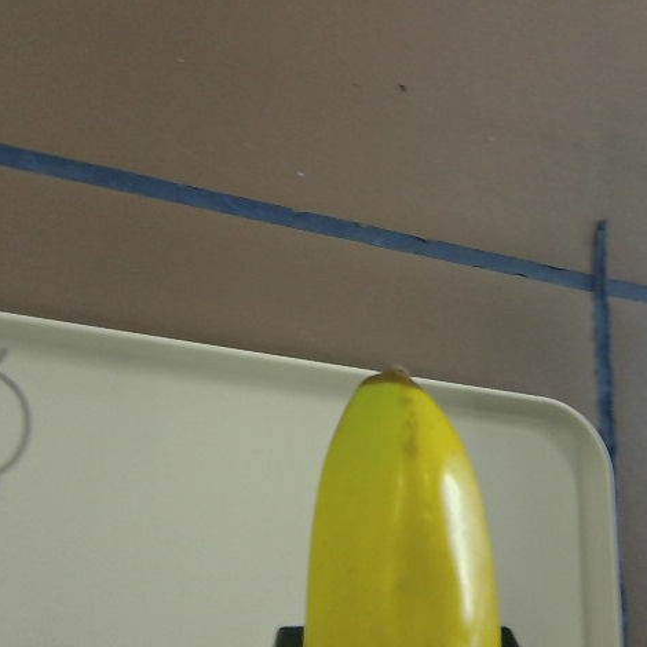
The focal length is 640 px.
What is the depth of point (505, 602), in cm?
27.9
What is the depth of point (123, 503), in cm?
24.8
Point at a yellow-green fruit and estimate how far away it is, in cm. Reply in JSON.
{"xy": [402, 577], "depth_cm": 12.4}
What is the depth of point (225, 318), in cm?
28.0
